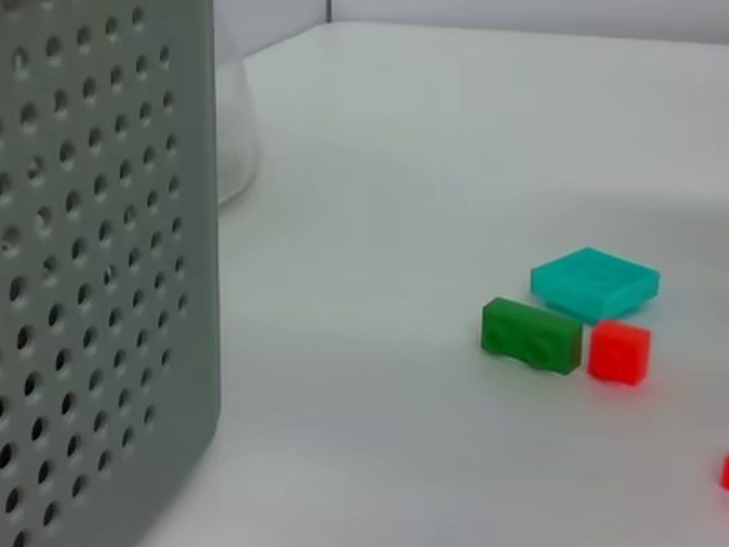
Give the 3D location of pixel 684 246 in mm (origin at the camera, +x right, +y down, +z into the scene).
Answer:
(126, -11, 454)

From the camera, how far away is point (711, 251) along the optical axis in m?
0.448

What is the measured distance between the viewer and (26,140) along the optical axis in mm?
199

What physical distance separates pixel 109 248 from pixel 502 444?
14.0 centimetres

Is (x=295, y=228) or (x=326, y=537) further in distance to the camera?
(x=295, y=228)

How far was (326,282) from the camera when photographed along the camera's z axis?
1.380ft

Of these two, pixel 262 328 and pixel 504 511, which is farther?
pixel 262 328

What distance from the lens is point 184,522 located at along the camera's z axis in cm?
28.6

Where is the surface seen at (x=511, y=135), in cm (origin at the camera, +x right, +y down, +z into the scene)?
(7.7, -7.2, 58.8)

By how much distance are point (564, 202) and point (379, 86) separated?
0.698 ft

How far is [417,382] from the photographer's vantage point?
0.353 metres

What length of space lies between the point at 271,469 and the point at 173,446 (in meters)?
0.040

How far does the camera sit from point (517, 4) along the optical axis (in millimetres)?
811

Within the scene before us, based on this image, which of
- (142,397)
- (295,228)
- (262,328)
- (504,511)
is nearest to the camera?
(142,397)

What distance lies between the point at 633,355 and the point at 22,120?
8.46 inches

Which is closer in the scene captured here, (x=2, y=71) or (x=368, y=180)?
(x=2, y=71)

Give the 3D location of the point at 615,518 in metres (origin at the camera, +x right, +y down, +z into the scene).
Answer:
(0.064, 0.063, 0.291)

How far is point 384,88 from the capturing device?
0.674m

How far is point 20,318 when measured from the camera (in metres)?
0.206

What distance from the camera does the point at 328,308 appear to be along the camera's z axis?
40.1 cm

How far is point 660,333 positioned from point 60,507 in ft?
0.747

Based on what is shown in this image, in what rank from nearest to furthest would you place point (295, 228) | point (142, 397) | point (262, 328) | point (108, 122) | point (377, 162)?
point (108, 122) → point (142, 397) → point (262, 328) → point (295, 228) → point (377, 162)
